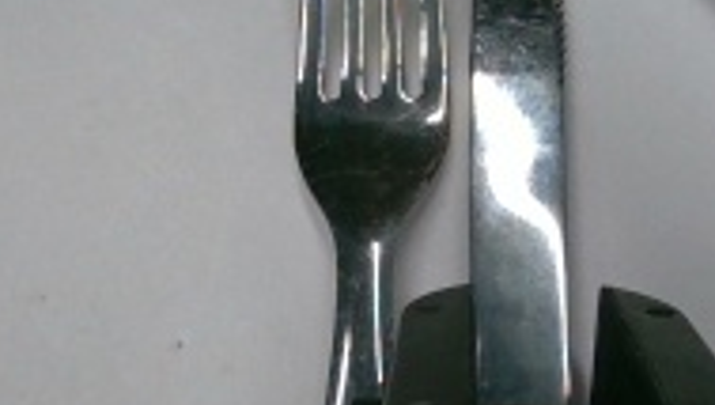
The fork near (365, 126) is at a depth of 5 inches.
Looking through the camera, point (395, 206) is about 5 inches away.
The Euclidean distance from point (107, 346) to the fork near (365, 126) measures 2 inches.
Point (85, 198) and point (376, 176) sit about 2 inches from each other.
